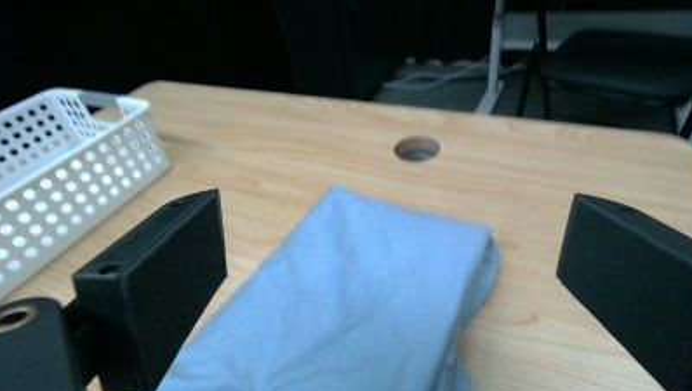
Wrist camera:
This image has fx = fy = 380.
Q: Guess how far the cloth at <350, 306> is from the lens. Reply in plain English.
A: The depth of the cloth at <350, 306> is 23.2 centimetres.
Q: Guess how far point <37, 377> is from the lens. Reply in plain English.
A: The depth of point <37, 377> is 4.6 centimetres.
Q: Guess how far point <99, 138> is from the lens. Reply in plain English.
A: The depth of point <99, 138> is 37.4 centimetres.
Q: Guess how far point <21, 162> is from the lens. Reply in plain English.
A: The depth of point <21, 162> is 49.1 centimetres.
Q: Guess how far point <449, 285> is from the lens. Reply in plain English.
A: The depth of point <449, 285> is 22.4 centimetres.
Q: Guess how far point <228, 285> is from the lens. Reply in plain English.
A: The depth of point <228, 285> is 31.1 centimetres.
